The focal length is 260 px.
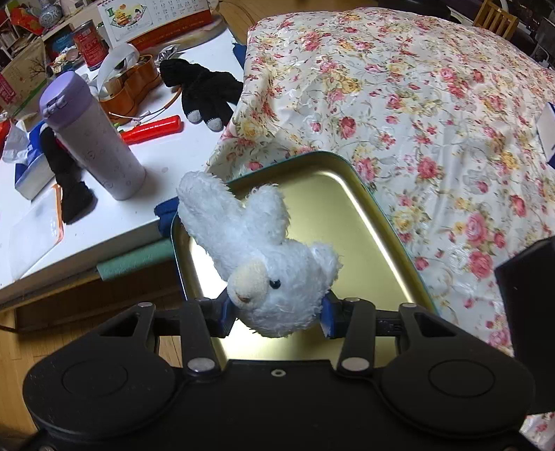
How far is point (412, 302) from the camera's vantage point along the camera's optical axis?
21.9 cm

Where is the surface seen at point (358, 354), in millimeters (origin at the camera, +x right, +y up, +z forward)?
(22, -36, 64)

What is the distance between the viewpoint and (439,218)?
20.4cm

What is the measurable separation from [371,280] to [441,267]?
0.071 meters

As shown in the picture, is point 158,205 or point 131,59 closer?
point 158,205

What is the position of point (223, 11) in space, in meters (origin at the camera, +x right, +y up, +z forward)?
(-0.193, 0.755, 0.676)

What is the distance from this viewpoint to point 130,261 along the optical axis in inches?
12.87

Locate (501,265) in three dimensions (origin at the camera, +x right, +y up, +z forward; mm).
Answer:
(190, -34, 160)

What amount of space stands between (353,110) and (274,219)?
0.698ft

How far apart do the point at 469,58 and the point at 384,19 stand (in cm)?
17.0

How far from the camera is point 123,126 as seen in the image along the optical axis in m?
0.371

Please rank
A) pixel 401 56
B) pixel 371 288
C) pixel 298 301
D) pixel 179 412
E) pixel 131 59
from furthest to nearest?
pixel 131 59 > pixel 401 56 > pixel 371 288 > pixel 298 301 > pixel 179 412

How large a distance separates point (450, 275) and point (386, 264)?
68 mm

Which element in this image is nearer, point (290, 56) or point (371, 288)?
point (371, 288)

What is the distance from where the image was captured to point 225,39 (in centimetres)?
48.5

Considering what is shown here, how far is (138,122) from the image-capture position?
1.212 feet

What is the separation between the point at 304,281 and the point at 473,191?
0.657ft

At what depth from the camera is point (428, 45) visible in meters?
0.285

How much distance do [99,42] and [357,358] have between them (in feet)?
2.780

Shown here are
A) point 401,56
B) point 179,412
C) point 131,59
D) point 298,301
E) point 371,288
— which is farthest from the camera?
point 131,59

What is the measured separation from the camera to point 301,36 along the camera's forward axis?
0.333 metres

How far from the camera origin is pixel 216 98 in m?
0.357
